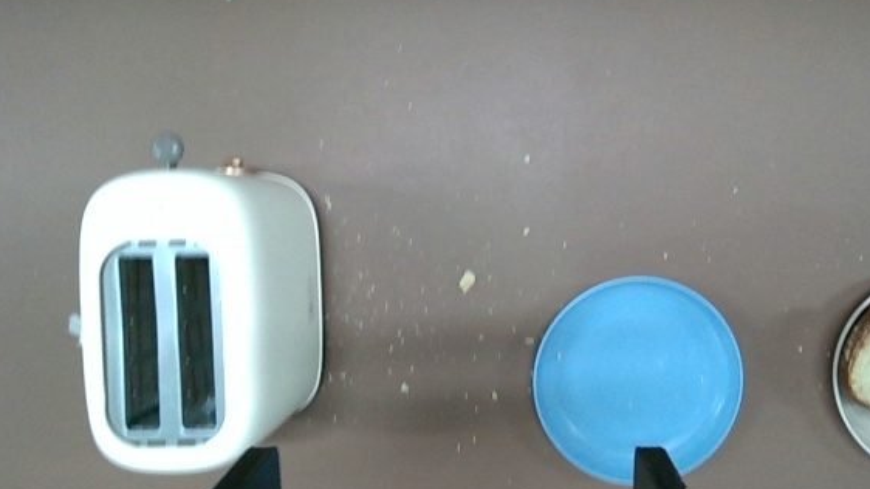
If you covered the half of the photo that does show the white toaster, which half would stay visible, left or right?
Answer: right
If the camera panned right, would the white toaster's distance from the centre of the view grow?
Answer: yes
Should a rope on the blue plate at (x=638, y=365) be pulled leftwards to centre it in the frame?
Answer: yes
